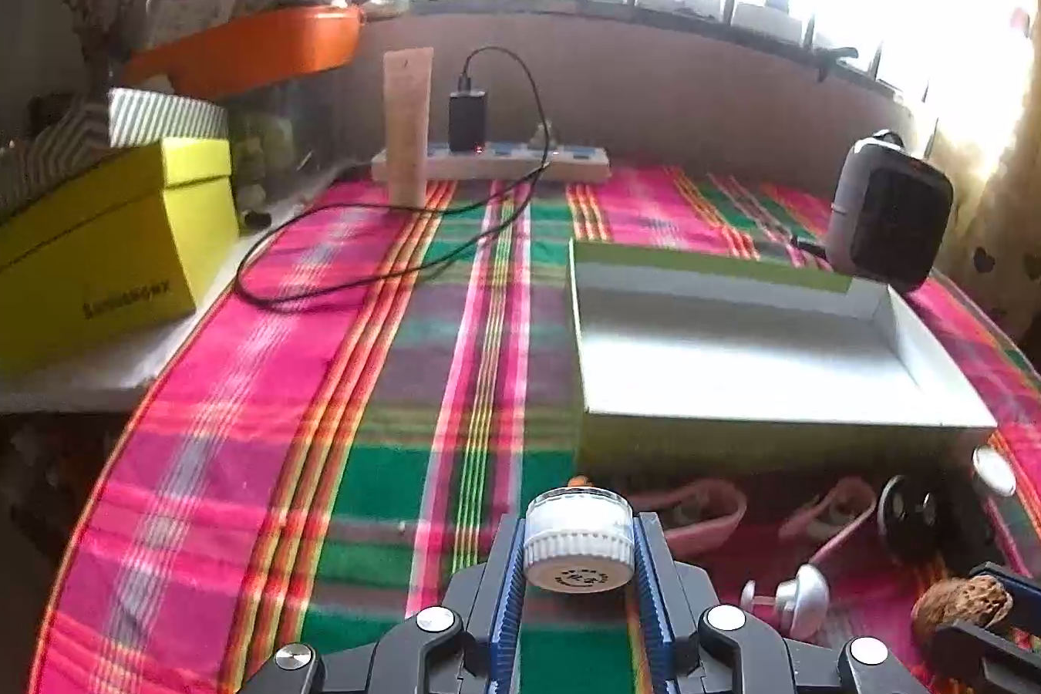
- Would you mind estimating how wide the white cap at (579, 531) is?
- I'd estimate 25 mm.
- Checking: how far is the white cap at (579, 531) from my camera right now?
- The depth is 105 mm.
